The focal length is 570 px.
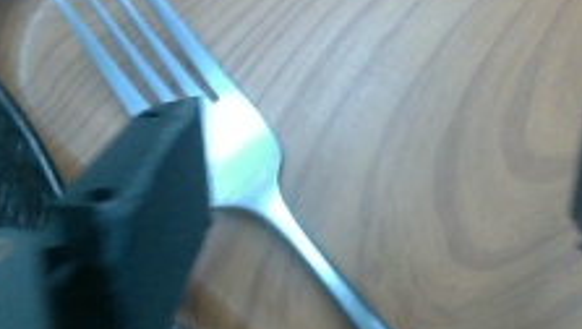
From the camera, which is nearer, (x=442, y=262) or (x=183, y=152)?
(x=183, y=152)

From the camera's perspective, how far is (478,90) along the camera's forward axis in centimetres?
14.2

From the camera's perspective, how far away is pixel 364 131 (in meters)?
0.139

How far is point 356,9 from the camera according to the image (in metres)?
0.148

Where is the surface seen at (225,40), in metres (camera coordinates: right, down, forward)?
(-0.016, -0.031, 0.145)

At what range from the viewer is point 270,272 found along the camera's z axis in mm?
130

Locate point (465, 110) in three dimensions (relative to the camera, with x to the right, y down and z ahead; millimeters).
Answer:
(45, -14, 141)

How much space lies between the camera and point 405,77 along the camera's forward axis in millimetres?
143

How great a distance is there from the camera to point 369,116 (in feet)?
0.460

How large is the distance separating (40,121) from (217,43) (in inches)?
1.76

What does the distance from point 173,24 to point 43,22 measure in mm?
31

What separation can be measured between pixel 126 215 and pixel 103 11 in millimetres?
84

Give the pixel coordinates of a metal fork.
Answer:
(327, 270)

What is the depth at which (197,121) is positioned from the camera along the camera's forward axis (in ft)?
0.339

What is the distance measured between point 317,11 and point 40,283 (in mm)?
100

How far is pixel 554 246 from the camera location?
0.132m

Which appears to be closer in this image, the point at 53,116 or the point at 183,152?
the point at 183,152

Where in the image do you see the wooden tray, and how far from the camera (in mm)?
(533, 45), 145 mm
